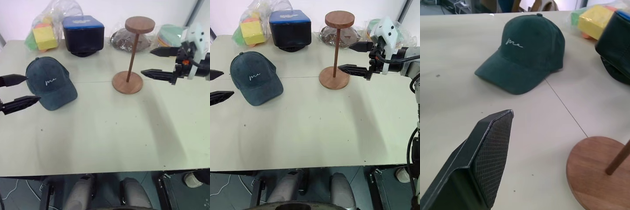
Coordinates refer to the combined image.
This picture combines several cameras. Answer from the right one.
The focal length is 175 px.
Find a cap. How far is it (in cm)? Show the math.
Position in the image: (525, 52)
Edges: (501, 39), (552, 72)
Size in the image = sqrt((552 - 501)^2 + (72 - 39)^2) = 61 px
Actual size ≈ 15.3 cm
Depth = focal length * actual size / size in the image = 175 * 15.3 / 61 = 43.9 cm
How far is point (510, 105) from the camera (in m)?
0.37
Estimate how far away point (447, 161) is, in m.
0.06
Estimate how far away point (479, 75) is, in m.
0.40
